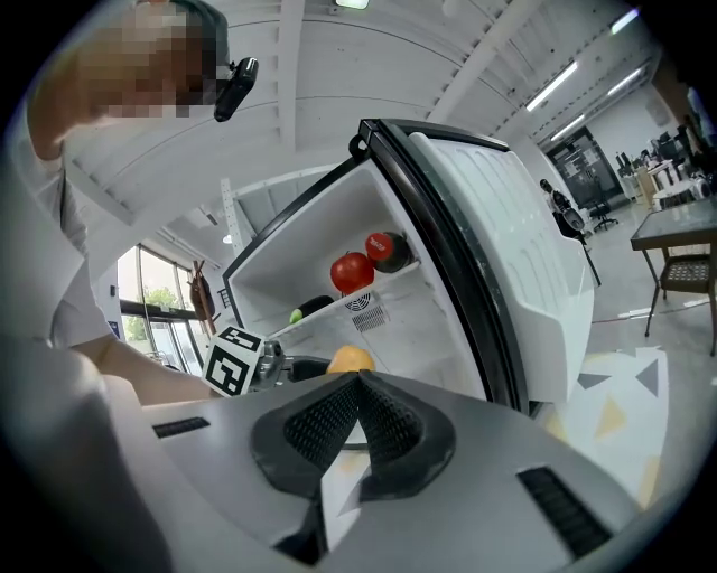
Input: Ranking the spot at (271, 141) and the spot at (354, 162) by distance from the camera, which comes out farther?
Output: the spot at (271, 141)
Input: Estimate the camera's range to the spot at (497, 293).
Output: approx. 135 millimeters
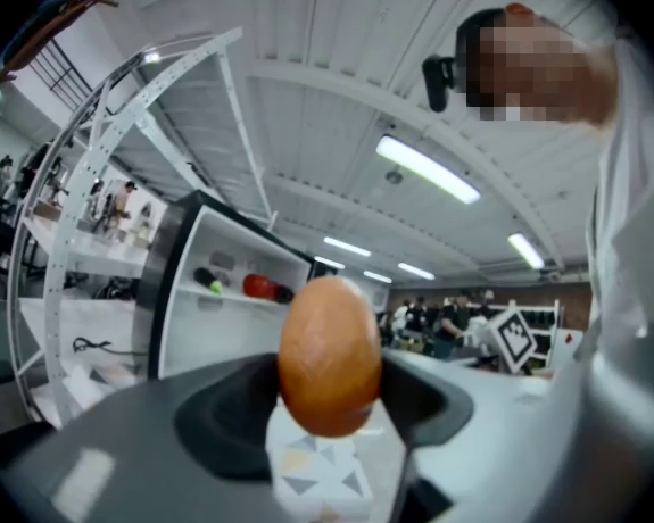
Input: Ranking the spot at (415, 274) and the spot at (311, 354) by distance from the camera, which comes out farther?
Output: the spot at (415, 274)
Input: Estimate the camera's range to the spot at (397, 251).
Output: approx. 4493 millimeters
